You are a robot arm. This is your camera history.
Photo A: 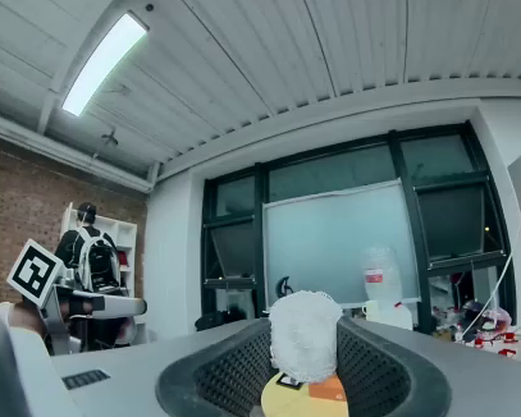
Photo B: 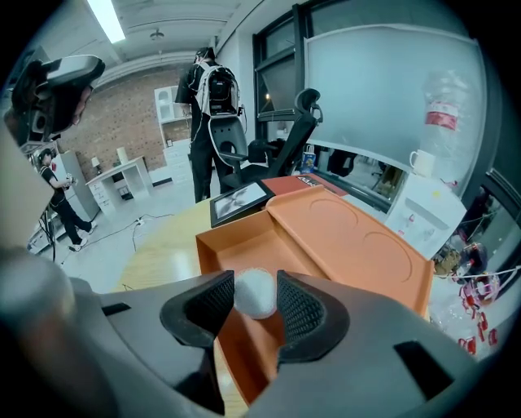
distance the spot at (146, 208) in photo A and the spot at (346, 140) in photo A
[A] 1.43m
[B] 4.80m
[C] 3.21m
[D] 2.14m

C

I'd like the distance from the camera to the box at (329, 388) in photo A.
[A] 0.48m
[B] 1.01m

A

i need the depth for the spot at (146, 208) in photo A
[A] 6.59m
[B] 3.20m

B

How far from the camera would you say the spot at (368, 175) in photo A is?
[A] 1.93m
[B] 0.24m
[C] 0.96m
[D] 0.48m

A

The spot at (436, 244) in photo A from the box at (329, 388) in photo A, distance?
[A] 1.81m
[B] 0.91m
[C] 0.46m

A

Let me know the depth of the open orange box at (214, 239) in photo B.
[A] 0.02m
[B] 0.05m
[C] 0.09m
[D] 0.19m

D

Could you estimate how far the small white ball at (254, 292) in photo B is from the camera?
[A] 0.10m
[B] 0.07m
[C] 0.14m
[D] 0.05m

A

